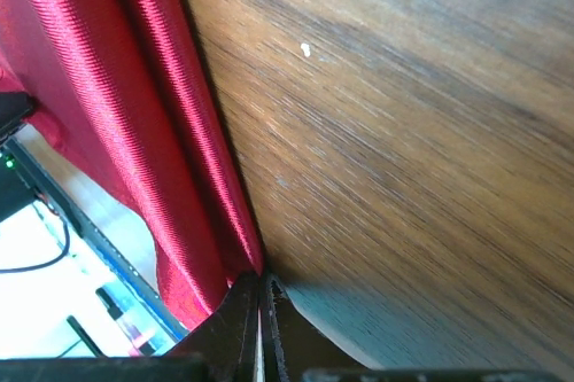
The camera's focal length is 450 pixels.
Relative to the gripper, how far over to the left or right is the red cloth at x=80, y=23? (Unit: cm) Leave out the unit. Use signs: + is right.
-3.6
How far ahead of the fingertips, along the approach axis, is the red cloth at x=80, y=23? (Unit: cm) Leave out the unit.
0.8
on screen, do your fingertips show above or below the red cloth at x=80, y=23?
below
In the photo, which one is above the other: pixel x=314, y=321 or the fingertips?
the fingertips
